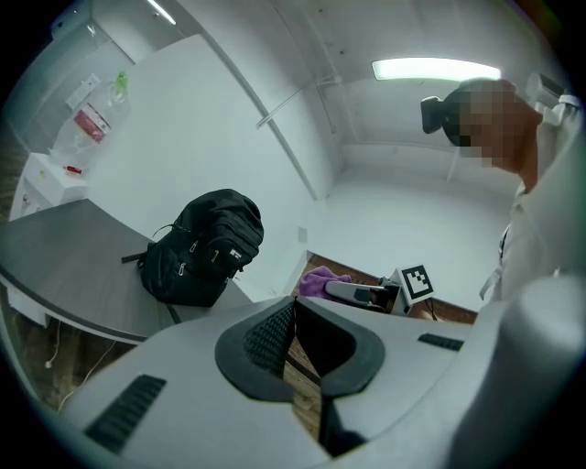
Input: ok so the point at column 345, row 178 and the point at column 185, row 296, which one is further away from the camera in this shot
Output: point at column 345, row 178
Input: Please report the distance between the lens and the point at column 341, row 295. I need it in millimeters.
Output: 211
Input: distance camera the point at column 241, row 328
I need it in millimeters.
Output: 61
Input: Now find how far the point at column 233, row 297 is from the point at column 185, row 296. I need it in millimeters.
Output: 416
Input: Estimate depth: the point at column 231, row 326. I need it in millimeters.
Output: 62
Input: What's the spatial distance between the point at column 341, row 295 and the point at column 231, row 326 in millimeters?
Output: 196
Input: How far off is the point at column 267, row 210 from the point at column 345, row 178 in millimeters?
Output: 1541
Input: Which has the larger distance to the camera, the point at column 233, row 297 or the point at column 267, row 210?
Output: point at column 267, row 210
